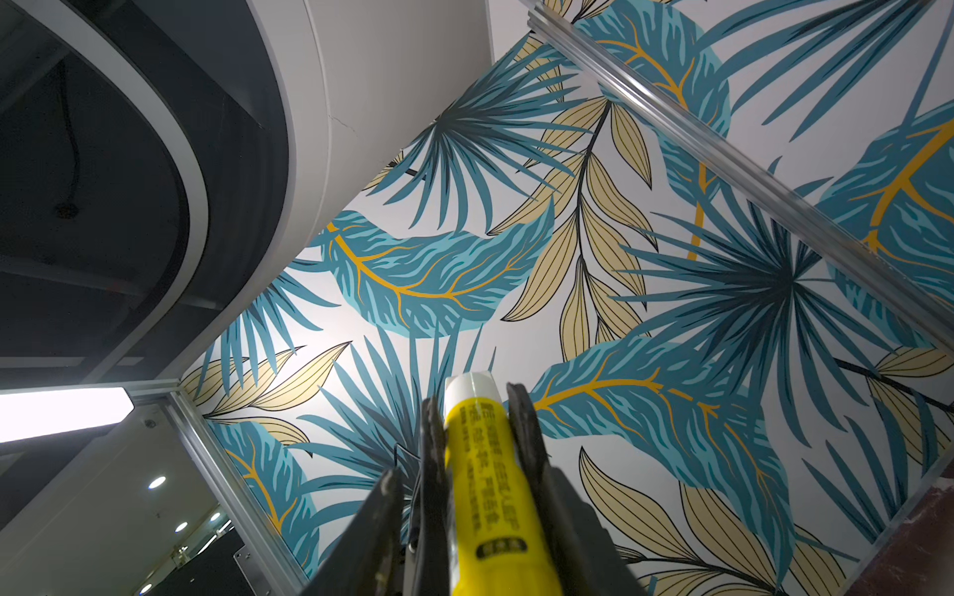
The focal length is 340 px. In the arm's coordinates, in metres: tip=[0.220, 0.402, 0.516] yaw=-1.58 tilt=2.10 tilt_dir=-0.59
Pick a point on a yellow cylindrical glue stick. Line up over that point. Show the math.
Yellow cylindrical glue stick: pixel (501, 561)
Spot straight below the gripper: (471, 484)
Gap right in the picture ~ -0.001 m
Gap up in the picture ~ -0.026 m
Picture right, in the arm's axes = (cos(yaw), sin(yaw)) = (cos(-1.58), sin(-1.58)) = (-0.009, -1.000)
Picture up, in the arm's axes = (-sin(yaw), cos(yaw)) = (1.000, -0.009)
Move = gap right * picture right + gap up * picture up = -0.001 * (-0.009, -1.000) + (-0.026) * (1.000, -0.009) = (-0.026, 0.001) m
Goal = tip + move = (0.220, 0.402) + (-0.026, 0.001) = (0.194, 0.403) m
Length of the move = sqrt((-0.026)**2 + 0.001**2) = 0.026 m
Lined up before moving (within 0.02 m)? 0.026 >= 0.02, so no
